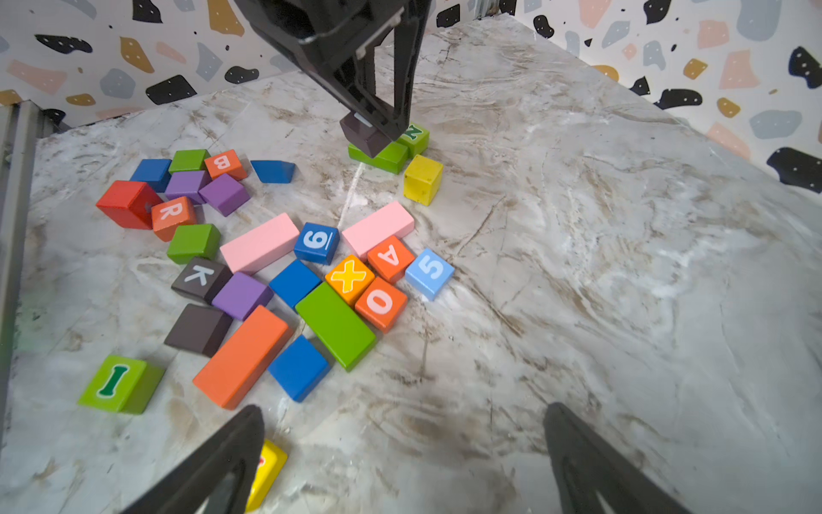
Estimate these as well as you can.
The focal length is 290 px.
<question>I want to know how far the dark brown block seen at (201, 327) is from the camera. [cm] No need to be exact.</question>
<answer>20 centimetres</answer>
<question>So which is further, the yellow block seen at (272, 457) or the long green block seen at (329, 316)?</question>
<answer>The long green block</answer>
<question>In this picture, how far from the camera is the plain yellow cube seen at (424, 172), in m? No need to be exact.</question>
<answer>0.27 metres</answer>
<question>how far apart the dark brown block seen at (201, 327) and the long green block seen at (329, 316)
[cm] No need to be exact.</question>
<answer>9 centimetres</answer>
